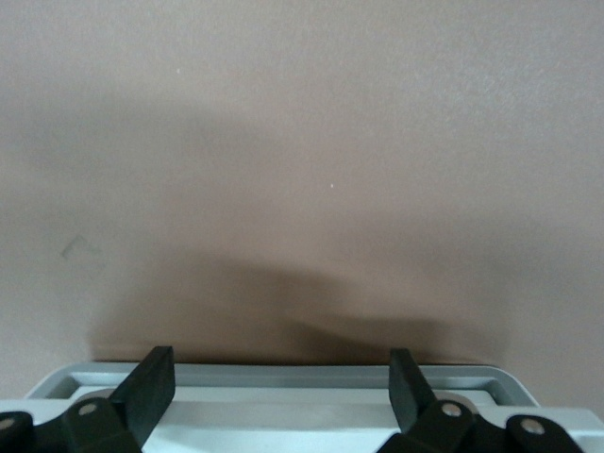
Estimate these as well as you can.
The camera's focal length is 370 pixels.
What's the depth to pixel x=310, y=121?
About 186mm.
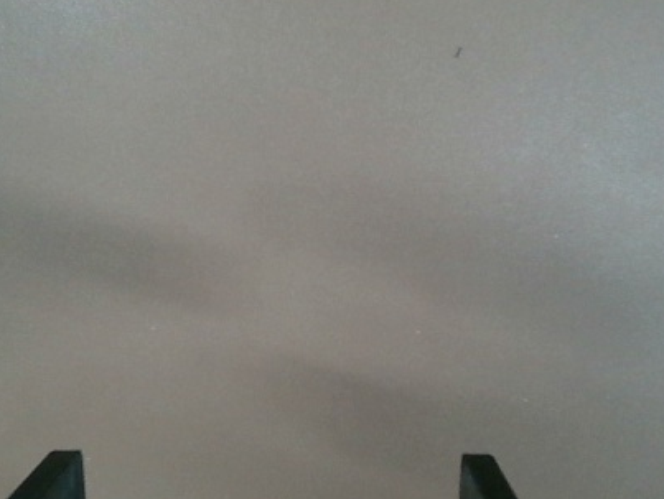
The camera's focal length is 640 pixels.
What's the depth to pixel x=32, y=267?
About 273mm.
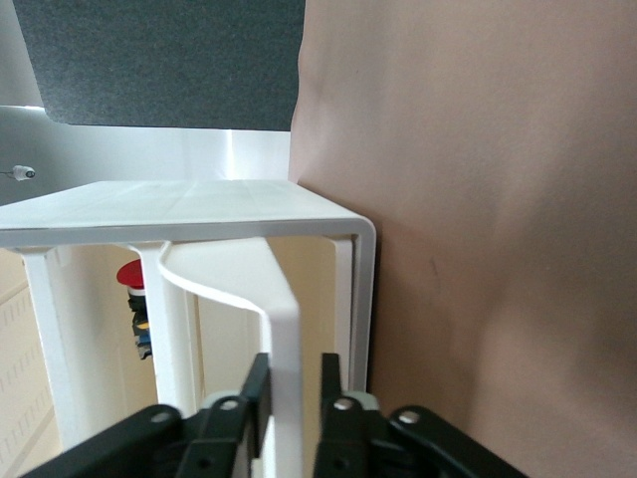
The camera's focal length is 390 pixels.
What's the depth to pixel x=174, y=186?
About 473mm.
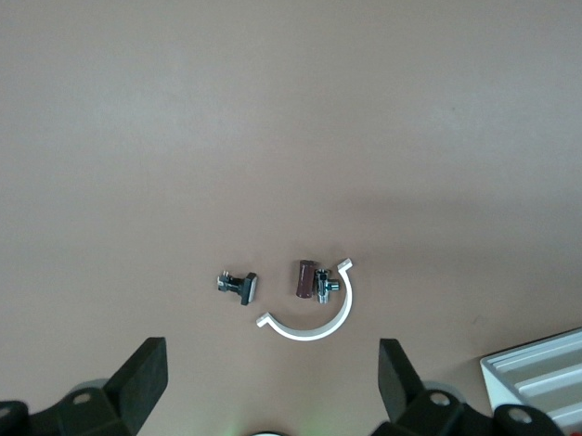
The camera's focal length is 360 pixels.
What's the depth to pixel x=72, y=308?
About 642mm.
